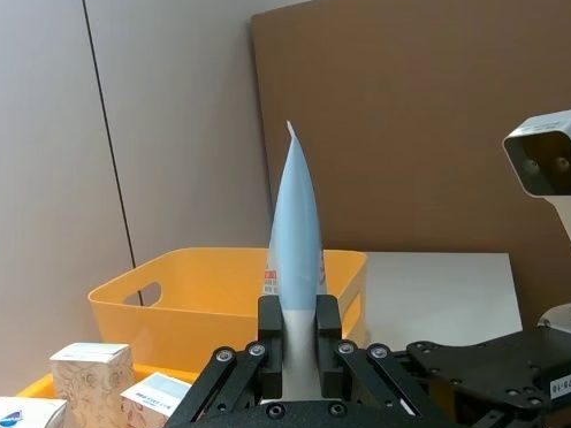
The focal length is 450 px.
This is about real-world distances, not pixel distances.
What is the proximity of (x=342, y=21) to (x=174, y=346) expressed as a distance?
66.3 centimetres

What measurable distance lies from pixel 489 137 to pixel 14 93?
0.711 meters

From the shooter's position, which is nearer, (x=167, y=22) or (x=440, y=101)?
(x=167, y=22)

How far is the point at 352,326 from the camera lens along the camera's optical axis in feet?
1.631

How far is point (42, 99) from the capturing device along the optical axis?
509 mm

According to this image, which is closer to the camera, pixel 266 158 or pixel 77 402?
pixel 77 402

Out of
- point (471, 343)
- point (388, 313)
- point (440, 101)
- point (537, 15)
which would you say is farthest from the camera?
point (440, 101)

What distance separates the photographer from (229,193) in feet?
2.897

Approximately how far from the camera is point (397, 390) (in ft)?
0.477

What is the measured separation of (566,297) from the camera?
2.601 ft

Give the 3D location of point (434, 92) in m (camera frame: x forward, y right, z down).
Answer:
(0.807, 0.264, -0.215)

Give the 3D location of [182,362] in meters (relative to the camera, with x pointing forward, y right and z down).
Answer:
(0.471, -0.108, 0.157)

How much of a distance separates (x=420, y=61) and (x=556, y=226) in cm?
36.8

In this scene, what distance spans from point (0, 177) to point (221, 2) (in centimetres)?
56.1

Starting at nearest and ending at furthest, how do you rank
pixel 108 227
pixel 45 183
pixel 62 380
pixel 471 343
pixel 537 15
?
pixel 62 380
pixel 45 183
pixel 471 343
pixel 108 227
pixel 537 15

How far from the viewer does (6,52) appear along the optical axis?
0.470m

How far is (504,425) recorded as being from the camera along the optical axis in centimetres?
19.2

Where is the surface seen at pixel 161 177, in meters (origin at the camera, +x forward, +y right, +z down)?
(0.699, -0.191, -0.056)

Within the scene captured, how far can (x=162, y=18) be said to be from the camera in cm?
70.0

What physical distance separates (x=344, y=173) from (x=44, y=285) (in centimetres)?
59.9

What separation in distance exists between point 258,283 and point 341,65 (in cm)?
46.8

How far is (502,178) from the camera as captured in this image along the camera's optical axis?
0.793m

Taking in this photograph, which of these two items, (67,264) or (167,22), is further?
(167,22)
